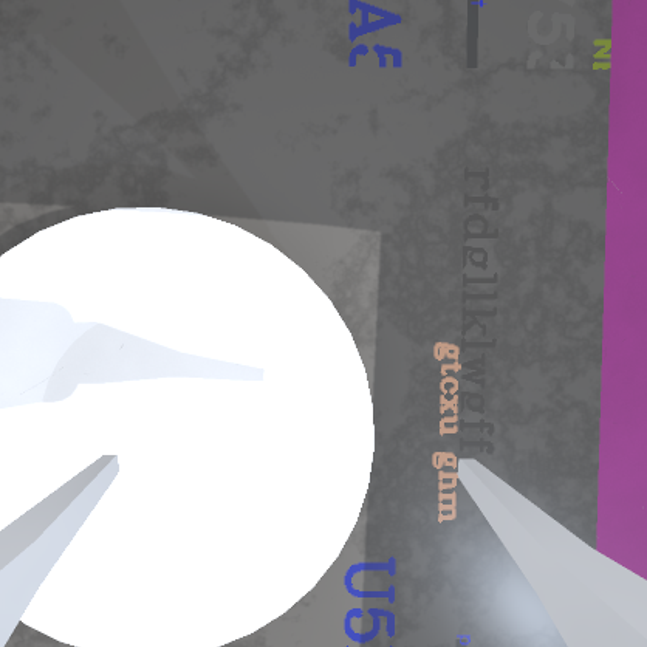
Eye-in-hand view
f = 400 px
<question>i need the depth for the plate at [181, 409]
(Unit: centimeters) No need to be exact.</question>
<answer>approximately 17 cm</answer>
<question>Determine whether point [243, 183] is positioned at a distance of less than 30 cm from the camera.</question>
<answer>yes</answer>
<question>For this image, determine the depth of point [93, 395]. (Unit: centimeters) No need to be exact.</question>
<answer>approximately 16 cm</answer>
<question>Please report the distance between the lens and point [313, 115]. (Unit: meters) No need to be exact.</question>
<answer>approximately 0.17 m</answer>
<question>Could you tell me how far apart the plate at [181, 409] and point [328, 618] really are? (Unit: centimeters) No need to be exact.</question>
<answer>approximately 11 cm</answer>
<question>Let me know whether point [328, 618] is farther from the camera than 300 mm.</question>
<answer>no</answer>
